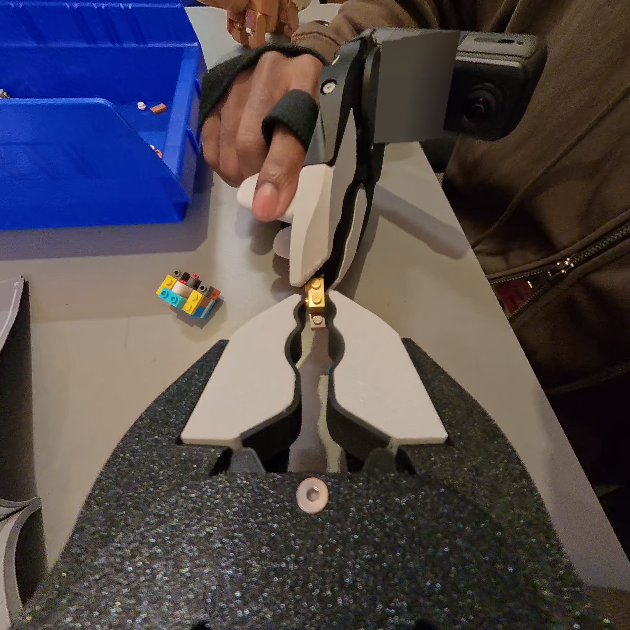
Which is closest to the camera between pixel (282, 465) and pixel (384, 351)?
pixel (384, 351)
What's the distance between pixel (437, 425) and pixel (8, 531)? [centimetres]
approximately 21.0 cm
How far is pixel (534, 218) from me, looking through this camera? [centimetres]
approximately 22.7 cm
